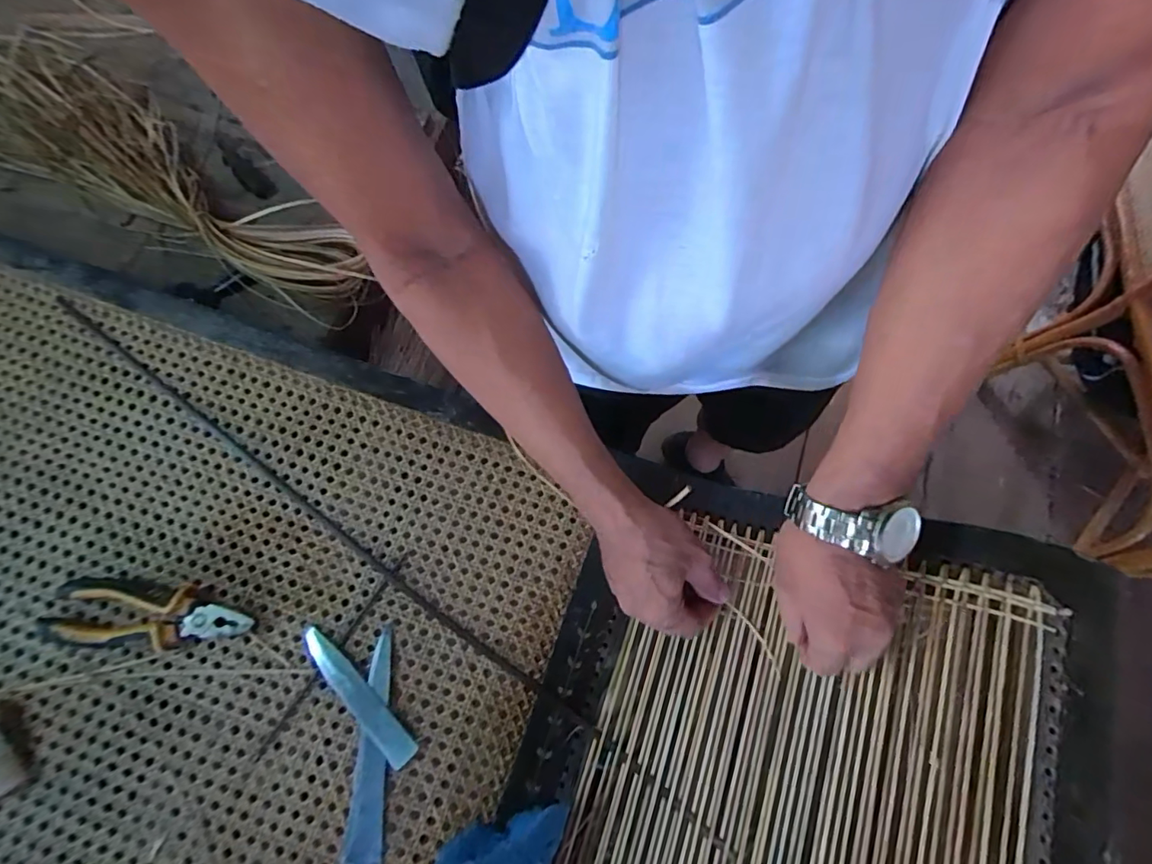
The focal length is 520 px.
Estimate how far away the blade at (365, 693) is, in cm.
43.6
